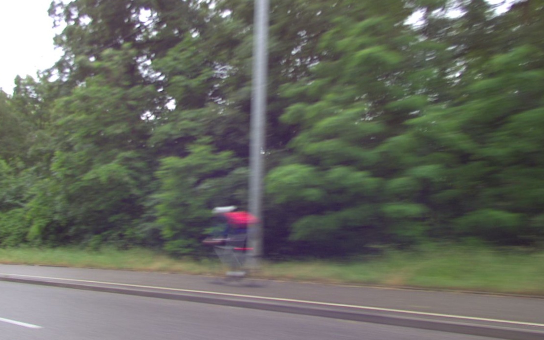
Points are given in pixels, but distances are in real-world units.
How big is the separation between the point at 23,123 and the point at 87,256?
26.4m

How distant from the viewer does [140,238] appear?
18190mm

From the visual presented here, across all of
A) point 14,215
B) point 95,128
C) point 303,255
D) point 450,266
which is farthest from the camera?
point 14,215

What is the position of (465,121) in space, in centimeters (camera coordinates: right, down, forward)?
(426, -102, 1157)

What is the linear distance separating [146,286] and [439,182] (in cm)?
690

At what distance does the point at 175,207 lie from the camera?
14888 millimetres

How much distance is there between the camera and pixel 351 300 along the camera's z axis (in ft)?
28.1

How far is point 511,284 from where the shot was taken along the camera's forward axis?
9.19 m

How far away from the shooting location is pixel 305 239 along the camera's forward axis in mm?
12210

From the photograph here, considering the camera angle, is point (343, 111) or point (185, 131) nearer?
point (343, 111)

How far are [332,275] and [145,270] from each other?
611 cm

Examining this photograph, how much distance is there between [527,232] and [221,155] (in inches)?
325

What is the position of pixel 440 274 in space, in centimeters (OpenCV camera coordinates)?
(332, 204, 1000)

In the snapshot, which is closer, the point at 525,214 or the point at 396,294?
the point at 396,294

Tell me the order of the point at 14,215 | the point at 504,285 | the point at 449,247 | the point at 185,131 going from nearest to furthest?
the point at 504,285 → the point at 449,247 → the point at 185,131 → the point at 14,215

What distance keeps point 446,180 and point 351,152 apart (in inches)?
82.3

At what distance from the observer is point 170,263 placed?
14.3m

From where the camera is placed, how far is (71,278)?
42.7 feet

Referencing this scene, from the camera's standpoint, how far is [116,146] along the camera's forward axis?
21.0 meters

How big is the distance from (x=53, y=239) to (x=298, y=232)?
13.5 m

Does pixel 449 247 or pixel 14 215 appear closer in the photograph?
pixel 449 247

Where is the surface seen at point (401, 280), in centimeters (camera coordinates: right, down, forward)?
(262, 221, 1017)

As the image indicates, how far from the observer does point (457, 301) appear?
862cm
